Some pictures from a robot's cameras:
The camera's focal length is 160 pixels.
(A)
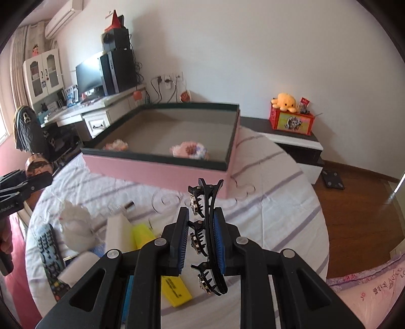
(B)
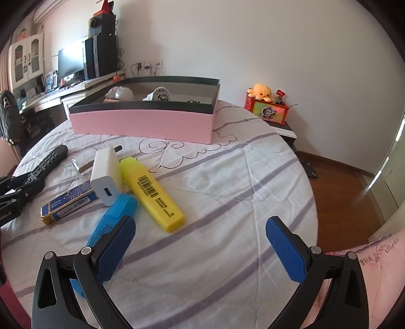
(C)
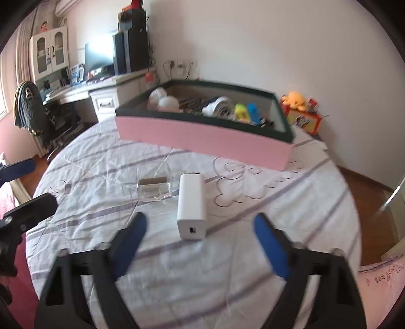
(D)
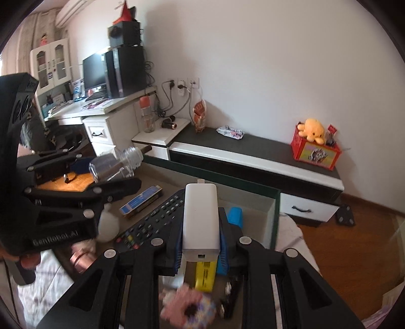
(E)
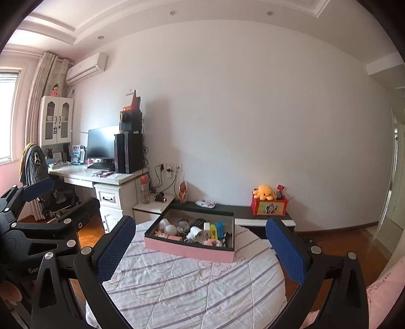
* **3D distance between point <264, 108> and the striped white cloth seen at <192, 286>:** 60 inches
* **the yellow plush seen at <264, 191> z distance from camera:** 51 inches
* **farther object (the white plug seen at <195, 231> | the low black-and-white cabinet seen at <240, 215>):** the low black-and-white cabinet
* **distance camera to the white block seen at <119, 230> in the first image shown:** 6 inches
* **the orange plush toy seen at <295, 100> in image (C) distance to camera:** 34 inches
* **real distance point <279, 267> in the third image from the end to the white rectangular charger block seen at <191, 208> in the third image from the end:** 3 inches
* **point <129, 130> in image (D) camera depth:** 38 inches
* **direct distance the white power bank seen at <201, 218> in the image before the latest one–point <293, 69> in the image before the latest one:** 43 inches
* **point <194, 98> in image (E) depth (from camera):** 56 inches
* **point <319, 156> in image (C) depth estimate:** 9 inches
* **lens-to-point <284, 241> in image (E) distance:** 3 inches
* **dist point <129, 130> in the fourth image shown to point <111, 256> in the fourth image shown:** 42 inches
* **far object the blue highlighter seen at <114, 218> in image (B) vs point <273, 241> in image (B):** the blue highlighter seen at <114, 218> in image (B)
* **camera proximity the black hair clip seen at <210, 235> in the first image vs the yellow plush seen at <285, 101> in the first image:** the black hair clip
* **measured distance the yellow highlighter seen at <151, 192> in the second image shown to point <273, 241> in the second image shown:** 4 inches
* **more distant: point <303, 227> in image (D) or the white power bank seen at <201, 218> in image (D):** point <303, 227> in image (D)
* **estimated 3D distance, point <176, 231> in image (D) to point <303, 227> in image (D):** 48 inches
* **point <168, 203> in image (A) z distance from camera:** 8 inches
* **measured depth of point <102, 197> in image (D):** 4 inches
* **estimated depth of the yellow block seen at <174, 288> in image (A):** 4 inches
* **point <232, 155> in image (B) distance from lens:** 8 inches
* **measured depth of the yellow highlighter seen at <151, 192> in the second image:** 5 inches
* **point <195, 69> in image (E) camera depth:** 54 inches
